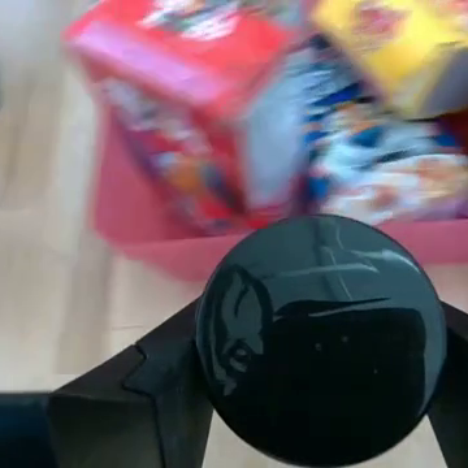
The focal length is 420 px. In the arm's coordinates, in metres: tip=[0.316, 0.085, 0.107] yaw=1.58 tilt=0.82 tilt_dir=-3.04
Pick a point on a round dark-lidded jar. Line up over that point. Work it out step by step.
Round dark-lidded jar: pixel (320, 341)
Going straight down, the gripper lands at: (310, 308)
Error right in the image ≈ 0.002 m
Error up in the image ≈ -0.015 m
Image right, in the arm's axes = (cos(yaw), sin(yaw)) = (cos(1.58), sin(1.58)) = (-0.009, 1.000)
Image up, in the arm's axes = (-sin(yaw), cos(yaw)) = (-1.000, -0.009)
Move = error right × image right + error up × image up = 0.002 × (-0.009, 1.000) + (-0.015) × (-1.000, -0.009) = (0.015, 0.002) m
Goal = tip + move = (0.316, 0.085) + (0.015, 0.002) = (0.331, 0.087) m
Length of the move = √(0.015² + 0.002²) = 0.015 m
Lined up before moving (within 0.02 m)? 0.015 < 0.02, so yes
